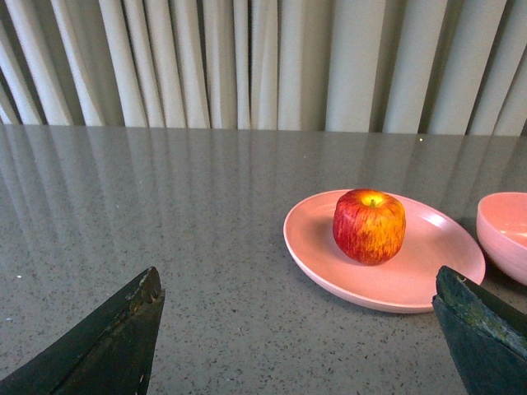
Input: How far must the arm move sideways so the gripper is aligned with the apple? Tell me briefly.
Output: It comes to 87 mm right.
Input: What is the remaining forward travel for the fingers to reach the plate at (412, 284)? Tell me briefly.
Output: Roughly 151 mm ahead of the tips.
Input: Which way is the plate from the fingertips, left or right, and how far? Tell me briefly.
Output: Approximately 132 mm right.
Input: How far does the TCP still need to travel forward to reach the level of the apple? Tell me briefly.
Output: 168 mm along the approach axis.
